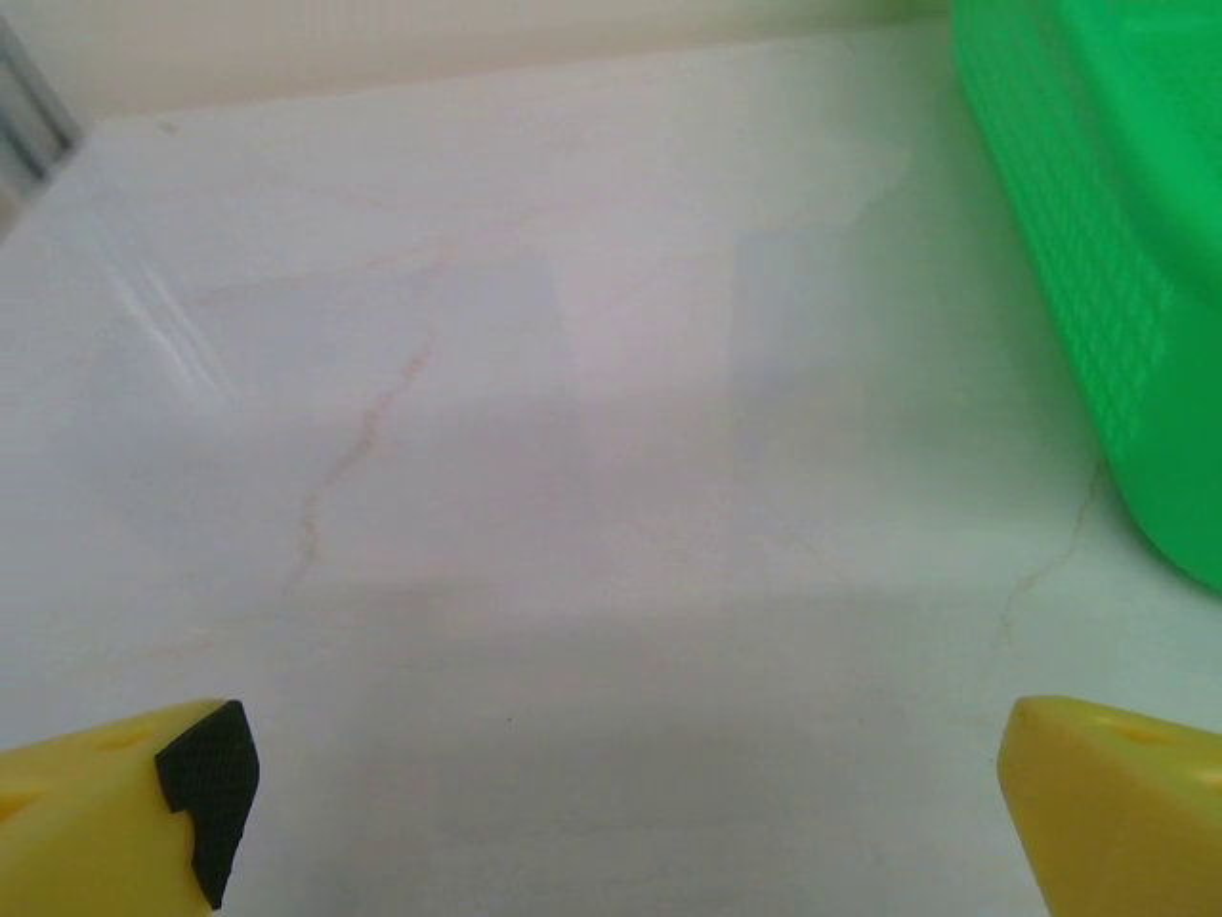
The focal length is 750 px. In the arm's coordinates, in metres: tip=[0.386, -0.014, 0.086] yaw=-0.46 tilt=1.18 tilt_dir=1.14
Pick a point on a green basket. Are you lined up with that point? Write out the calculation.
Green basket: at (1093, 94)
Where the gripper would land if lowered vertically: (653, 879)
Gap right in the image ≈ 0.093 m
Gap up in the image ≈ 0.108 m
Image right, in the arm's axes = (cos(yaw), sin(yaw)) = (cos(-0.46), sin(-0.46)) = (0.896, -0.444)
Image up, in the arm's axes = (-sin(yaw), cos(yaw)) = (0.444, 0.896)
Move = gap right · image right + gap up · image up = 0.093 · (0.896, -0.444) + 0.108 · (0.444, 0.896) = (0.131, 0.055) m
Goal = tip + move = (0.386, -0.014) + (0.131, 0.055) = (0.517, 0.041) m
Distance to move = √(0.131² + 0.055²) = 0.142 m
Lined up (within 0.02 m)? 0.142 ≥ 0.02, so no
